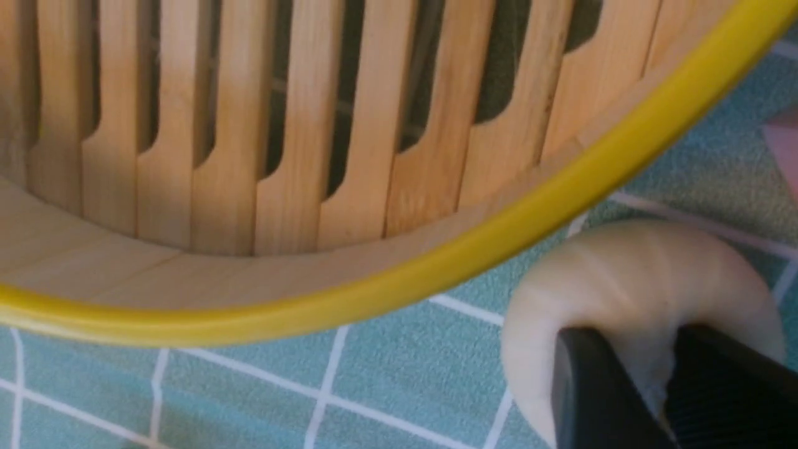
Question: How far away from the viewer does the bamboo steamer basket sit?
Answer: 12.4 centimeters.

